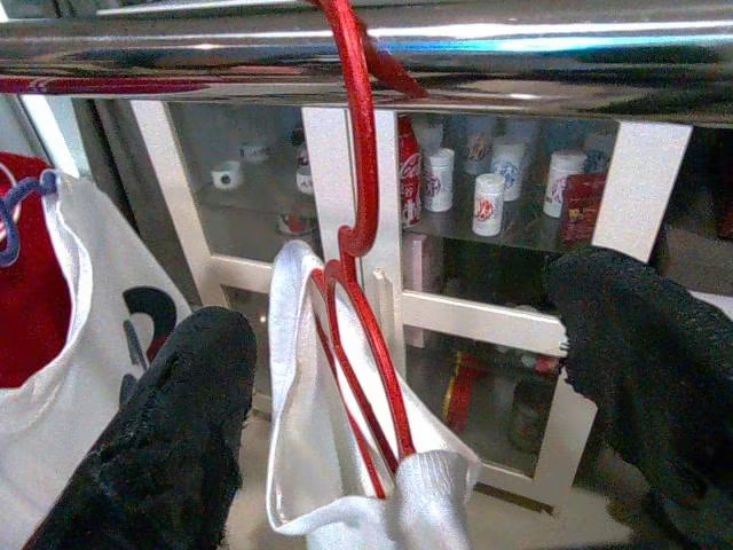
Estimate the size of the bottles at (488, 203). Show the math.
True span ≈ 9.3 cm
Edges: (486, 236), (490, 173)
Span in pixels = √((490 - 486)² + (236 - 173)²) = 63 px
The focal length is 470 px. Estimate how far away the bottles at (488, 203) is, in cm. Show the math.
Distance = focal length × true span / span in pixels = 470 × 9.3 / 63 = 69.4 cm
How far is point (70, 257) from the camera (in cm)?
32.6
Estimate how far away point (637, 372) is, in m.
0.08
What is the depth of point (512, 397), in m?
0.85
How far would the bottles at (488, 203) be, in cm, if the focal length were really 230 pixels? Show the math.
Distance = focal length × true span / span in pixels = 230 × 9.3 / 63 = 34.0 cm
